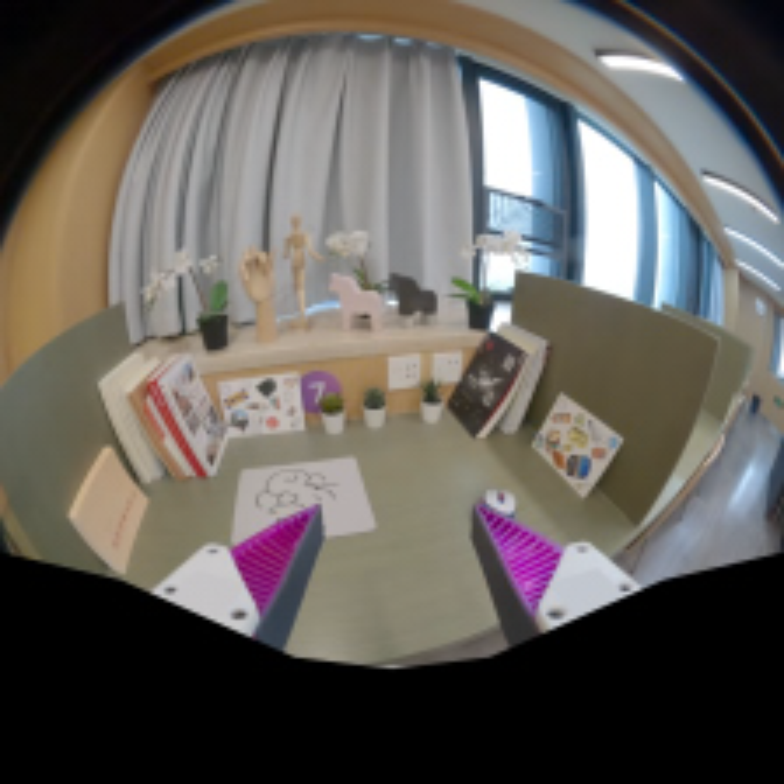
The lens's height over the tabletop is forty-three centimetres.
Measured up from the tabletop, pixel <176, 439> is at ten centimetres.
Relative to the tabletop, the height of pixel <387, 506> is zero centimetres.
